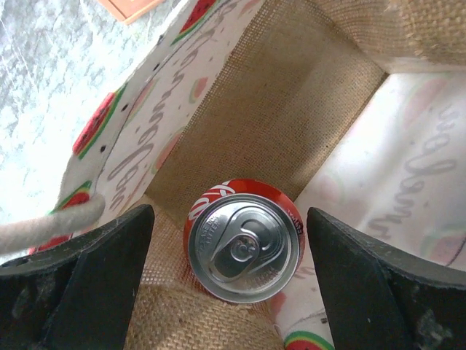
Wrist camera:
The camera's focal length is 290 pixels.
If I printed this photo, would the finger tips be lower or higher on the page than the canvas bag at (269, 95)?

lower

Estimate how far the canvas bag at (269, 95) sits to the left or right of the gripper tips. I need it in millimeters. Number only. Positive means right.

29

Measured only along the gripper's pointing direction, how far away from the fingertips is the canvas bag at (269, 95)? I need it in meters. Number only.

0.125

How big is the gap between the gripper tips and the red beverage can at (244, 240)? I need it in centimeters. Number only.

1.7

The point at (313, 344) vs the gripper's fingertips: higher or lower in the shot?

lower

